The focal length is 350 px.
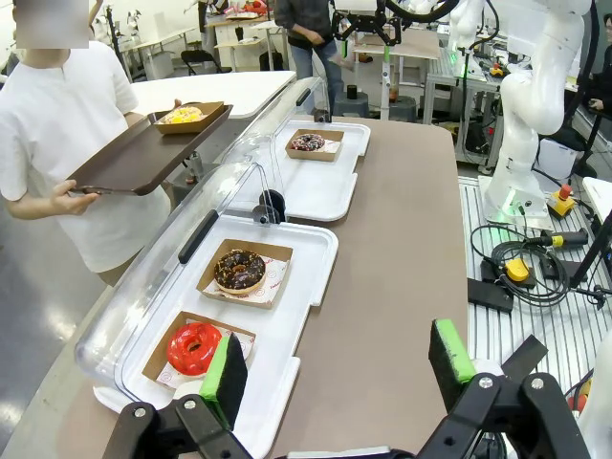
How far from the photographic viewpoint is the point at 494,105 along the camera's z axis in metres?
2.220

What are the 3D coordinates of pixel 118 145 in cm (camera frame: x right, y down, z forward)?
(-37.3, -18.8, 63.2)

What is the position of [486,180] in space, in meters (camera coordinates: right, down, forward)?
(0.618, -0.187, 1.022)

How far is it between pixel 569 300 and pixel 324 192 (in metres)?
0.681

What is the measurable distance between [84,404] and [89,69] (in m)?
0.637

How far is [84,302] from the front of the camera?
1616mm

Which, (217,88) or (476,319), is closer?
(476,319)

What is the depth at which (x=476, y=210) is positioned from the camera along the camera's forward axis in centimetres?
96.2

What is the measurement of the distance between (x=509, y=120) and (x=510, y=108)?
40 millimetres

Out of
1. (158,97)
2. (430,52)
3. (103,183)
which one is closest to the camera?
(103,183)

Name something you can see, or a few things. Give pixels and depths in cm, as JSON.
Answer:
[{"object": "chocolate donut", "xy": [239, 270], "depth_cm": 60.4}, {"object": "red donut", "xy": [194, 346], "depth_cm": 49.2}]

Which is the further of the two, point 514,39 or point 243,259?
point 514,39

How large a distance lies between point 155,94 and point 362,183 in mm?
1259

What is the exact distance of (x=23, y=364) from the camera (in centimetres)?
129.5

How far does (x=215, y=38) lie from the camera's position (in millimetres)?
3898

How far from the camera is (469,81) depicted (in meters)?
1.929

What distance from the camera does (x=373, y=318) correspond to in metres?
0.566

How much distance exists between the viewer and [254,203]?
30.77 inches
